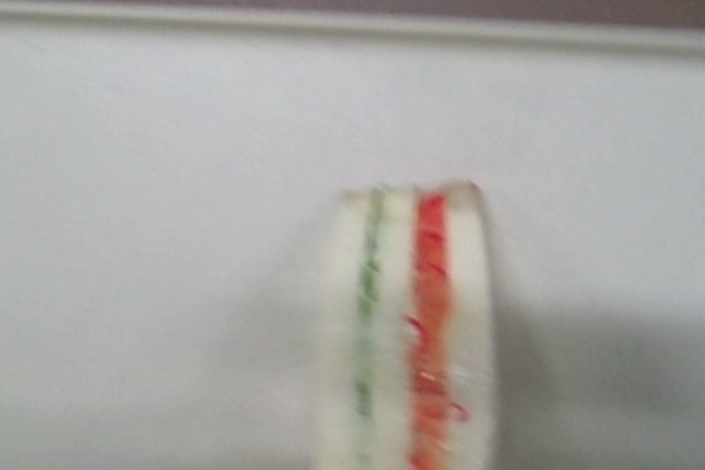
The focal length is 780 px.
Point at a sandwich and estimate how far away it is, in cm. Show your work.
Pixel: (396, 418)
Opposite edges: (311, 409), (497, 424)
Span in pixels = √((497 − 311)² + (424 − 409)²) = 187 px
True span ≈ 5.3 cm
Distance = focal length × true span ÷ span in pixels = 780 × 5.3 ÷ 187 = 22.1 cm
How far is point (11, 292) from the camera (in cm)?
28.9
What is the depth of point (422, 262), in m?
0.24
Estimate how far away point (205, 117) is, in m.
0.27
